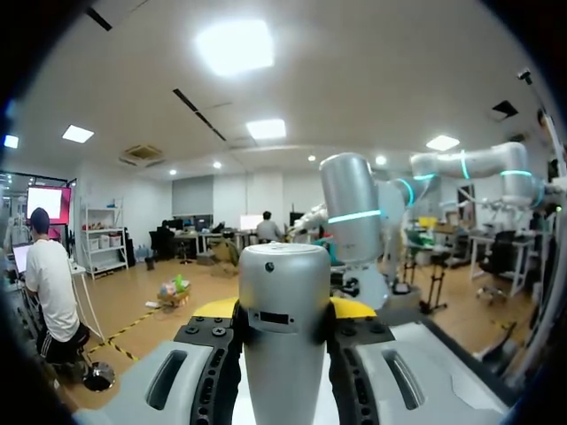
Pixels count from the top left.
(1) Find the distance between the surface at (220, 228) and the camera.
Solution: 4.76m
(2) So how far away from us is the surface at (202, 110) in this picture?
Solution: 2.08m
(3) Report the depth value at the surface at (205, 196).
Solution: 4.99m
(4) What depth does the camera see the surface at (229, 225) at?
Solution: 4.91m
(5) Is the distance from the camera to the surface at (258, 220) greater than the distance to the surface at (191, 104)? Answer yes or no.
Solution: yes
